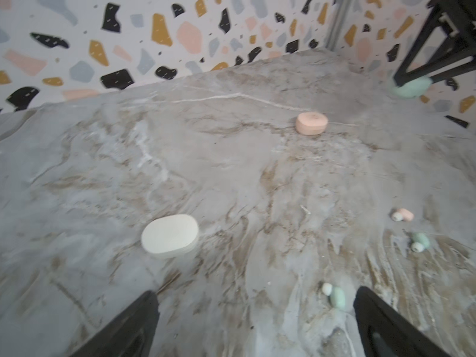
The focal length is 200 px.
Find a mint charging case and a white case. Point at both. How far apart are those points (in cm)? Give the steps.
Mint charging case: pixel (410, 87), depth ≈ 27.1 cm
White case: pixel (170, 235), depth ≈ 21.9 cm
Gap in the image plane ≈ 35.3 cm
Depth gap = 27.1 − 21.9 = 5.2 cm
Total distance = √(gap in the image plane² + depth gap²) = √(35.3² + 5.2²) = 35.7 cm
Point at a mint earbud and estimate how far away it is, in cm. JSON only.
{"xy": [337, 296], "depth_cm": 21.3}
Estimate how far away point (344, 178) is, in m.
0.33
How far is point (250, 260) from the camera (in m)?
0.24
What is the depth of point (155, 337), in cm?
18.7
